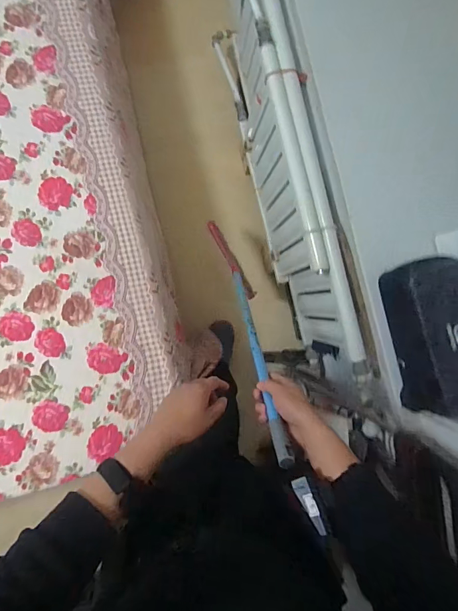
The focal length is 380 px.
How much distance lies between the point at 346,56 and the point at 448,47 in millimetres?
236

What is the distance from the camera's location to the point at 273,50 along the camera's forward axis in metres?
0.928

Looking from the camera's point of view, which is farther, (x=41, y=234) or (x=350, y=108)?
(x=350, y=108)

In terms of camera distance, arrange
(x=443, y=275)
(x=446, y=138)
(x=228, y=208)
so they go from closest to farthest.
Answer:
(x=443, y=275)
(x=446, y=138)
(x=228, y=208)

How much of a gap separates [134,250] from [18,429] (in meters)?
0.496

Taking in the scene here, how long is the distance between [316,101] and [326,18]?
0.636 ft

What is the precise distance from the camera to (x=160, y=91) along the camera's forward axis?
152.5 centimetres

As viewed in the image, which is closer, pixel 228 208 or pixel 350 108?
pixel 350 108

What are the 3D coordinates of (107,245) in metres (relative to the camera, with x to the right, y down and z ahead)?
(-0.306, -0.154, 0.918)

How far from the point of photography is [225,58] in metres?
1.343

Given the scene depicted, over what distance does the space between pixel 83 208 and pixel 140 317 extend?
31.1cm

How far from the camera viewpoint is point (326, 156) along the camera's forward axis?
0.966 meters

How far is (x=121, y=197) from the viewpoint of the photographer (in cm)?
92.4

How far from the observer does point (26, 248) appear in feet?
2.920

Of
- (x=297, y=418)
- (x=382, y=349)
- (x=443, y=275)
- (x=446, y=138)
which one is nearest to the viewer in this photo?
(x=297, y=418)

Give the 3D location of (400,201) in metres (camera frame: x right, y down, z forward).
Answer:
(0.433, -0.269, 0.961)

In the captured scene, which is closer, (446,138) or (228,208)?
(446,138)

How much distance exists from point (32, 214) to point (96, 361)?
0.395 m

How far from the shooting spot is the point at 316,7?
2.894 feet

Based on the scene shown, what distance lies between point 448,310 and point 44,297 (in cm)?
87.8

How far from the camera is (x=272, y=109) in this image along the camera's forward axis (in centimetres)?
99.4

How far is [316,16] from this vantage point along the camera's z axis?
2.949 feet

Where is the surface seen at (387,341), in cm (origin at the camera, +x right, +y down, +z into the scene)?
(33.7, 7.2, 83.6)
